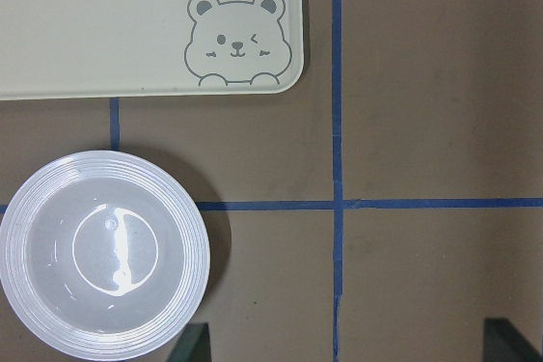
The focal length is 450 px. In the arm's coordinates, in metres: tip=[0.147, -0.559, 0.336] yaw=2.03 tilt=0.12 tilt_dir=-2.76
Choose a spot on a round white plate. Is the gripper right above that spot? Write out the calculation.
Round white plate: pixel (106, 248)
Going straight down, the gripper lands at: (320, 224)
Error right in the image: about -0.235 m
Error up in the image: about -0.020 m
Image right, in the arm's axes = (cos(yaw), sin(yaw)) = (cos(2.03), sin(2.03)) = (-0.443, 0.896)
Image up, in the arm's axes = (-sin(yaw), cos(yaw)) = (-0.896, -0.443)
Move = error right * image right + error up * image up = -0.235 * (-0.443, 0.896) + (-0.020) * (-0.896, -0.443) = (0.122, -0.202) m
Goal = tip + move = (0.147, -0.559) + (0.122, -0.202) = (0.269, -0.761) m
Length of the move = sqrt(0.122^2 + (-0.202)^2) = 0.236 m
Lined up (within 0.02 m)? 0.236 >= 0.02, so no
